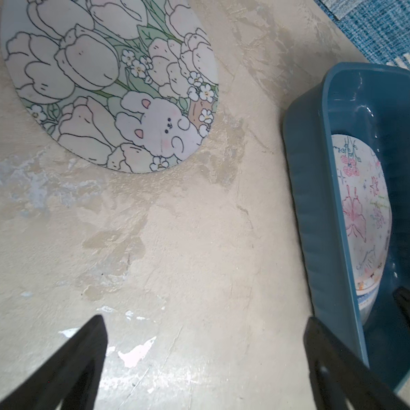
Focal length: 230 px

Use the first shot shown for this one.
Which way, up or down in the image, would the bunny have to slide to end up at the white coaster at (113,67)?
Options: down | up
up
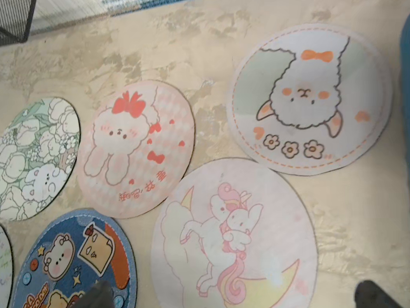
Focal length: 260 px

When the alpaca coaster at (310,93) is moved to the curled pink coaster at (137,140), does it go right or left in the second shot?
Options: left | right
left
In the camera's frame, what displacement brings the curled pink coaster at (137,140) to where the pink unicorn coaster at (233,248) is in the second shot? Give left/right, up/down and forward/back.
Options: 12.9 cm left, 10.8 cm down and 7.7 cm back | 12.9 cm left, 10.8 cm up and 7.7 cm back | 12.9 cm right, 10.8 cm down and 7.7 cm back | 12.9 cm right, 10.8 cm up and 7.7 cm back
12.9 cm right, 10.8 cm down and 7.7 cm back
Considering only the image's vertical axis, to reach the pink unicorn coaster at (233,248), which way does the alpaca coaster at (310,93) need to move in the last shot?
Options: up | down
down
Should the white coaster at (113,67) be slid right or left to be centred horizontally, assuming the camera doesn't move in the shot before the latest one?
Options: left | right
right
